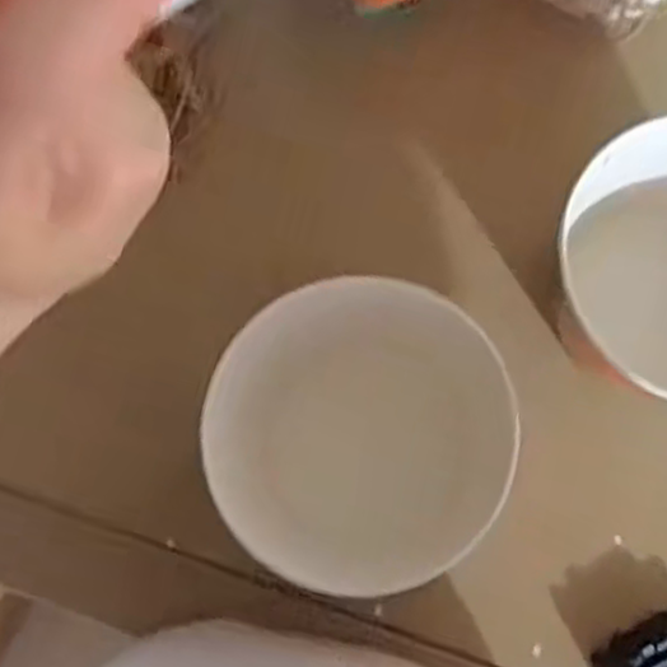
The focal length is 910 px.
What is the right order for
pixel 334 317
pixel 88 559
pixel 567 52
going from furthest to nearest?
pixel 567 52 > pixel 88 559 > pixel 334 317

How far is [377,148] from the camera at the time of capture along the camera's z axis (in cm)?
67.5

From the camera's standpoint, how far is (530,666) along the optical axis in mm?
584

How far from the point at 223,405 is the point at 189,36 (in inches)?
11.54

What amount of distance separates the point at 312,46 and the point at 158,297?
205mm

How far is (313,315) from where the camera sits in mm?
490

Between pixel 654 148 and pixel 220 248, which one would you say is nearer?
pixel 654 148

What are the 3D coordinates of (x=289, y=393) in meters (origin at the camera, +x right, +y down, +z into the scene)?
(-0.023, 0.033, 0.498)

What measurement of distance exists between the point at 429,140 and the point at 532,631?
1.166 ft

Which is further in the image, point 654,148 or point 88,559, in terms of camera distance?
point 88,559

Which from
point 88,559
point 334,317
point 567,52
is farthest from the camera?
point 567,52

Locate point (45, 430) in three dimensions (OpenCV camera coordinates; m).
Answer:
(-0.181, 0.061, 0.595)

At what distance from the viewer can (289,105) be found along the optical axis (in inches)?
25.64

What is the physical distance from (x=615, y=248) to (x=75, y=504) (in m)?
0.388

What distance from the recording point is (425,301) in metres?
0.495

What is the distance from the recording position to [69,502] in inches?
23.45

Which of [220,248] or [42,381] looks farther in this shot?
[220,248]

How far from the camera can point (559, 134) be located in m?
0.679

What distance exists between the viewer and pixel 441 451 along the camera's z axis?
515 mm

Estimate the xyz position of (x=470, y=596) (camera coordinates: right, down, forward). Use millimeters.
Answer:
(90, 173, 600)

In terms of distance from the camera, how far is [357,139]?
67.0 centimetres

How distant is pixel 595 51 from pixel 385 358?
0.312m

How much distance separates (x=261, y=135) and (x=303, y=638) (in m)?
0.340
